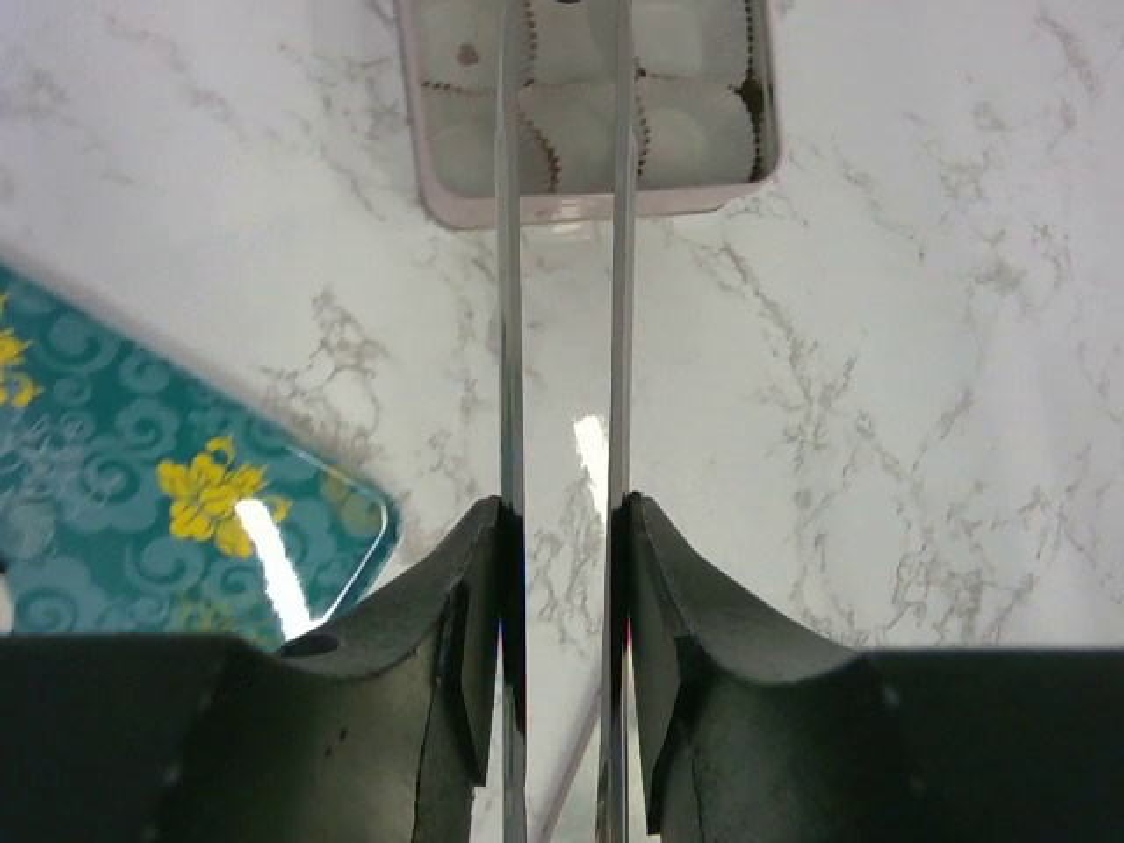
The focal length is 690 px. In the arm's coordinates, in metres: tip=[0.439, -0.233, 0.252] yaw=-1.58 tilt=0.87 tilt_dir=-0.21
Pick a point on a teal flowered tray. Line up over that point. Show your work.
Teal flowered tray: pixel (162, 510)
Spot straight below the gripper: (472, 444)
Error right in the image: about -0.155 m
Error up in the image: about -0.029 m
Image right, in the arm's axes = (cos(yaw), sin(yaw)) = (cos(-1.58), sin(-1.58)) = (-0.009, -1.000)
Image up, in the arm's axes = (-sin(yaw), cos(yaw)) = (1.000, -0.009)
Move = error right * image right + error up * image up = -0.155 * (-0.009, -1.000) + (-0.029) * (1.000, -0.009) = (-0.028, 0.155) m
Target = tip + move = (0.439, -0.233) + (-0.028, 0.155) = (0.411, -0.078) m
Distance to move = sqrt((-0.028)^2 + 0.155^2) = 0.158 m
Already lined up (within 0.02 m)? 0.158 >= 0.02, so no
